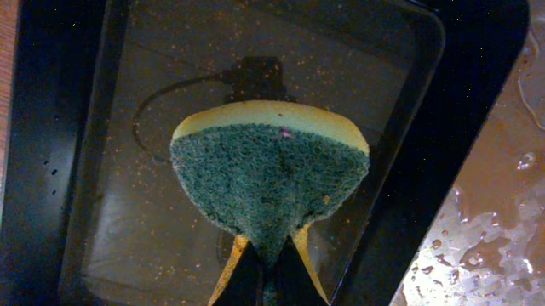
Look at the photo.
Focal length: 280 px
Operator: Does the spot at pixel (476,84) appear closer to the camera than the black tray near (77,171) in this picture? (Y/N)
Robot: Y
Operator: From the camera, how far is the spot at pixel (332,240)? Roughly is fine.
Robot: ~17 cm
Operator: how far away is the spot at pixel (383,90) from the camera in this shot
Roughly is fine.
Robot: ~15 cm
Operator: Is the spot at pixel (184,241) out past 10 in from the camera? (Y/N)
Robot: N
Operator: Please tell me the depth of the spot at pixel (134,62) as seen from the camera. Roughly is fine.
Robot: ~14 cm
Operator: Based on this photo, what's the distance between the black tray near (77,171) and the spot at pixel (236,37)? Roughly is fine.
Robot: ~11 cm
